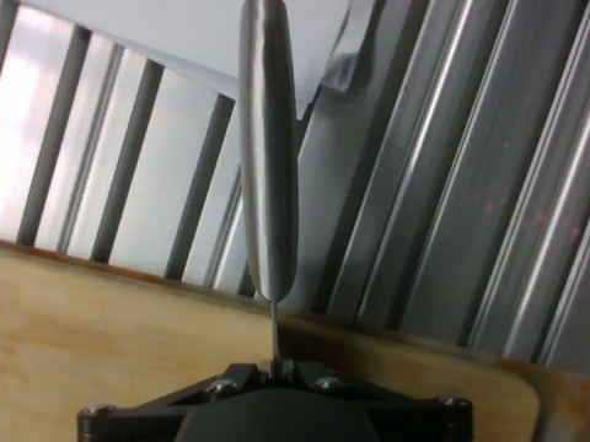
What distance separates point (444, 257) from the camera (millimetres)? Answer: 291
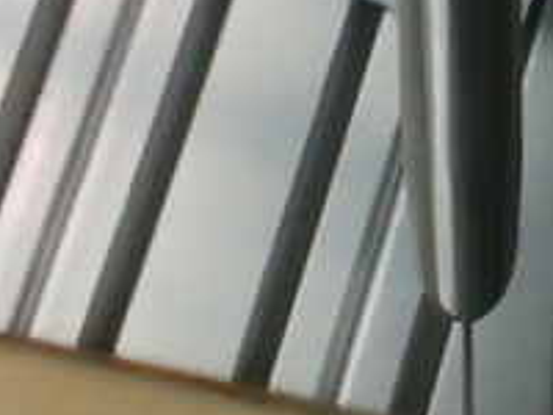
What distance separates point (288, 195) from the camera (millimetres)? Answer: 319
